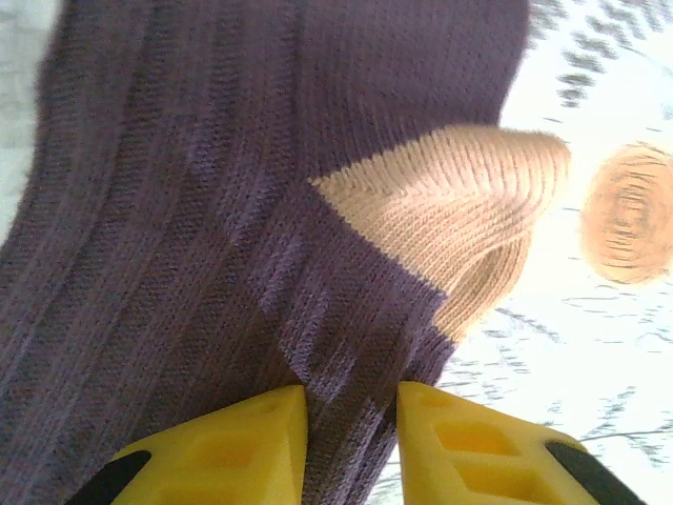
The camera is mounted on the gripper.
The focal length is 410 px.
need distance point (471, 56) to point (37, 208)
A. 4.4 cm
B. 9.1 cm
B. 9.1 cm
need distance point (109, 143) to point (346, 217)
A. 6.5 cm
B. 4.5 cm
B. 4.5 cm
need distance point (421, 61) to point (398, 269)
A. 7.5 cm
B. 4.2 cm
B. 4.2 cm
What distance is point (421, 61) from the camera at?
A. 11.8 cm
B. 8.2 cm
B. 8.2 cm
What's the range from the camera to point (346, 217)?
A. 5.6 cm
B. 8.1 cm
B. 8.1 cm
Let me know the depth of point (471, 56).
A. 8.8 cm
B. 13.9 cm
A. 8.8 cm
